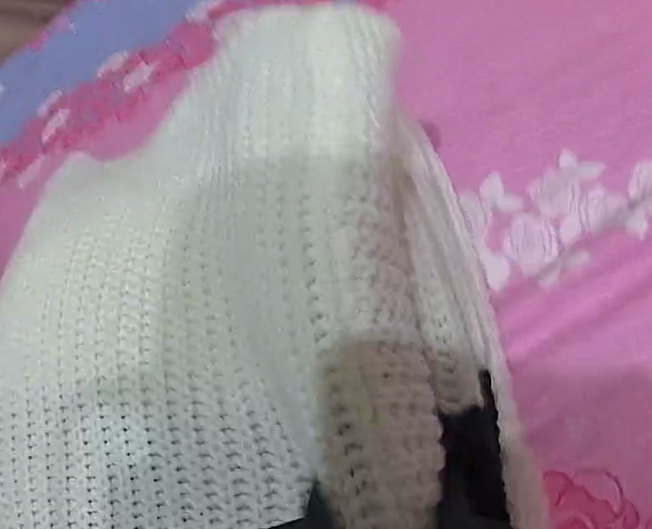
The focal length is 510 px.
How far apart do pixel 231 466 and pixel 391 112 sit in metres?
0.107

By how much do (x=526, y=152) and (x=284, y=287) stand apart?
0.133 meters

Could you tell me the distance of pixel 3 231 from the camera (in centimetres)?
34.5

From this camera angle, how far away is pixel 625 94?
19.8 centimetres

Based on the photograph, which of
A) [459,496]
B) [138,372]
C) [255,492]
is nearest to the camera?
[459,496]

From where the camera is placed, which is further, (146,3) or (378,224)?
(146,3)

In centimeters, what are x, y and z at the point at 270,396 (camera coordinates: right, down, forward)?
(-1.4, 3.2, 12.5)

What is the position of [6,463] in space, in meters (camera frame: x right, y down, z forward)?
(-0.115, 0.063, 0.146)

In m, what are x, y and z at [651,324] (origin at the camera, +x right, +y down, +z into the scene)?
(0.109, 0.017, 0.148)

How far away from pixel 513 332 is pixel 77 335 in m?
0.148

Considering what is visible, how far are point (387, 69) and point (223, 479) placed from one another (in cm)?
12.9

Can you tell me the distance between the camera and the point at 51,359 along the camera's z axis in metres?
0.156

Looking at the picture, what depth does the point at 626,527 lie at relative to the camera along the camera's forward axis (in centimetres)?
12.1

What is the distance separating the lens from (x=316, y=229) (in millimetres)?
125

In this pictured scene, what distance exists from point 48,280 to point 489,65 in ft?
0.718

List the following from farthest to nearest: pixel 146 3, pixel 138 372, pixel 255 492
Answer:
pixel 146 3 → pixel 138 372 → pixel 255 492

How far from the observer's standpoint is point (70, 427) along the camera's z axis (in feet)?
0.472

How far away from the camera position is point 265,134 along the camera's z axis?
149 mm

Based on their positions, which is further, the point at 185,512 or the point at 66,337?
the point at 66,337

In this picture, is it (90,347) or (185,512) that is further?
(90,347)

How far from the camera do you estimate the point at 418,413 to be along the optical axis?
0.346 feet

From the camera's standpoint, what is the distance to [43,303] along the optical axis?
169 millimetres

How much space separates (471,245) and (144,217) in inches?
4.62
